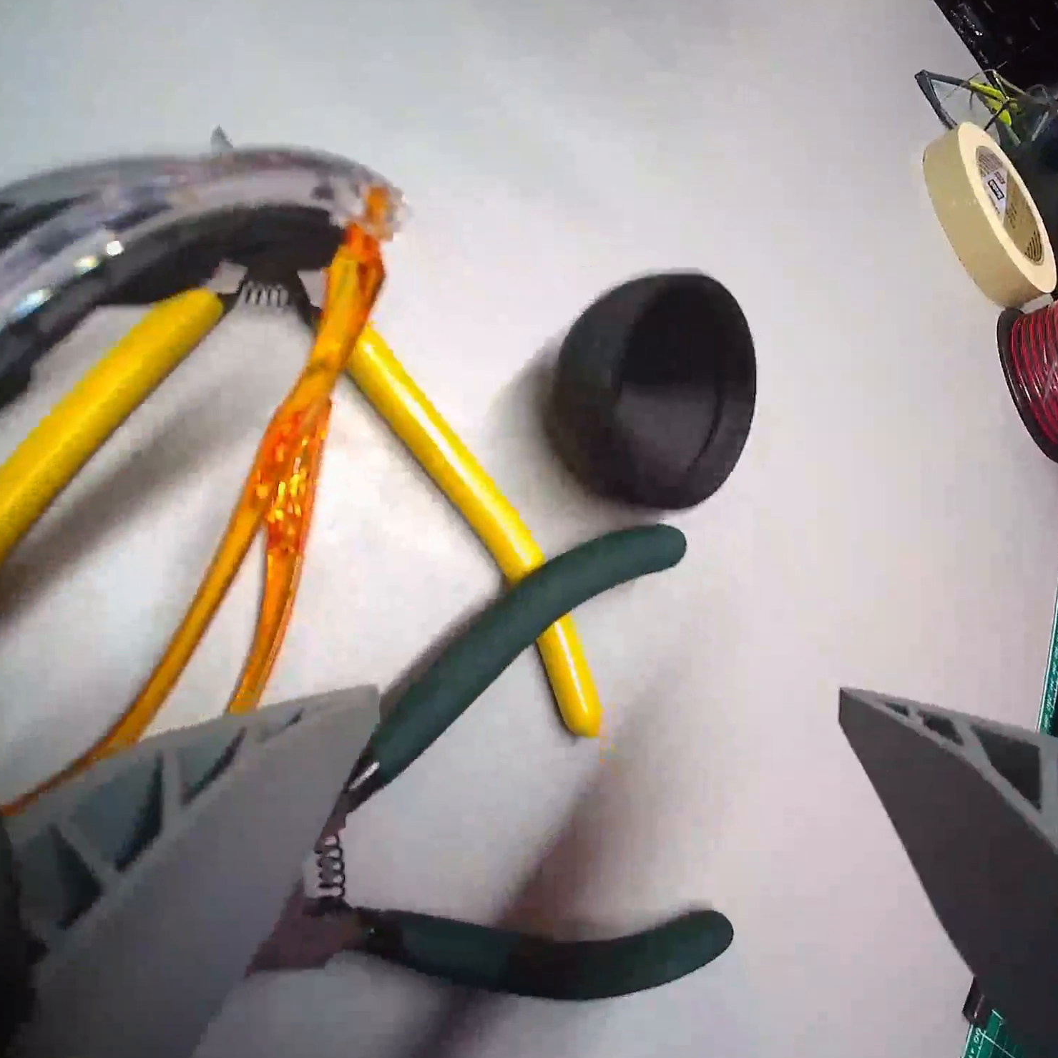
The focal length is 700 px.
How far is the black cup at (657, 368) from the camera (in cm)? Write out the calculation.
Actual span ≈ 5.5 cm
Edges: (633, 504), (675, 273)
Span in the image = √((675 - 633)² + (504 - 273)²) = 235 px
Depth = focal length × actual span / span in the image = 700 × 5.5 / 235 = 16.4 cm
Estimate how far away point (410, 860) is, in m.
0.132
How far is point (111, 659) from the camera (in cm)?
11.1
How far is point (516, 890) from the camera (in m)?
0.143
